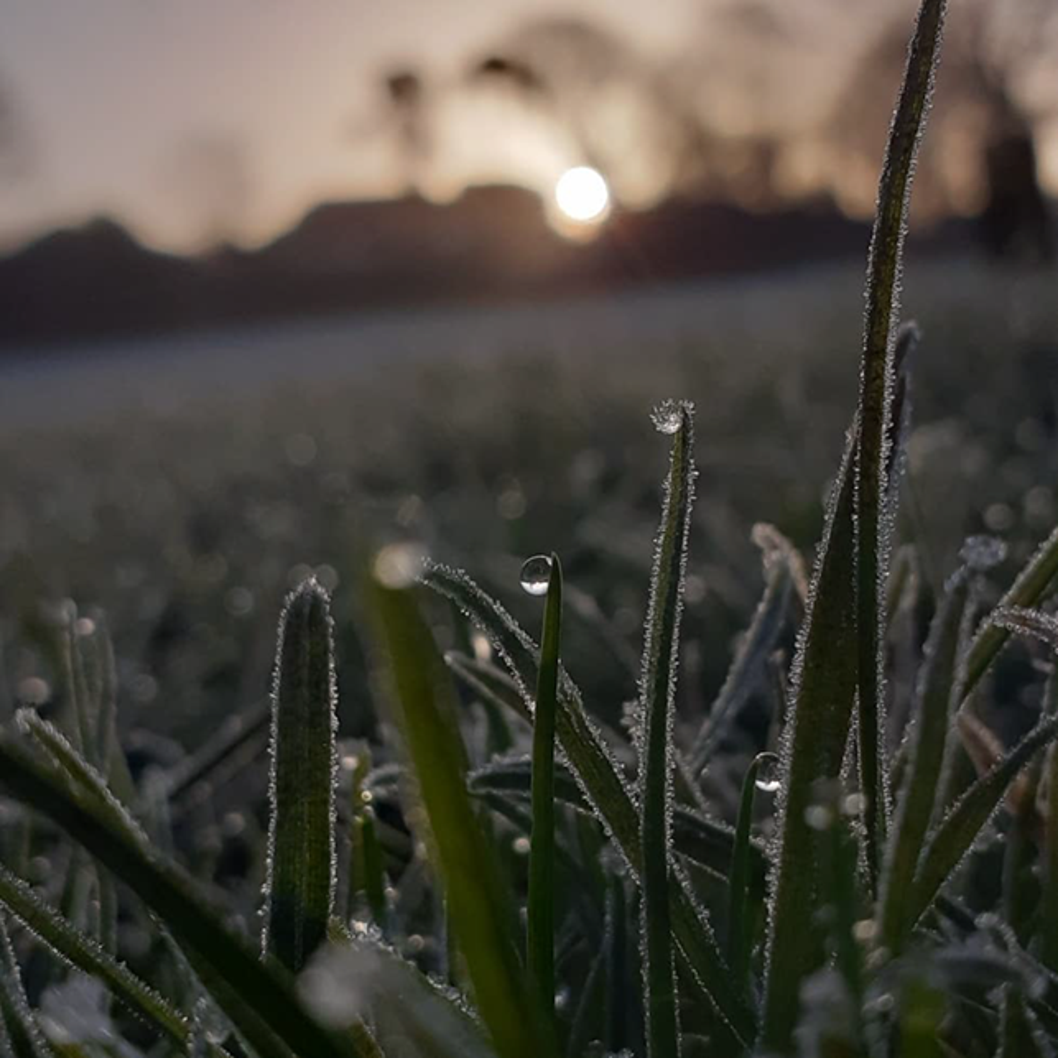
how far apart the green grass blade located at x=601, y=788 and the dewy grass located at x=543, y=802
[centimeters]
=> The distance is about 0.7 centimeters.
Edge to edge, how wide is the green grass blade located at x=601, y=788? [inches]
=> 0.1 inches
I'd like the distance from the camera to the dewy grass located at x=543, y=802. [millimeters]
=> That's 146 millimeters.
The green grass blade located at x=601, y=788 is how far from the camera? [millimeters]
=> Somewhere near 151 millimeters.
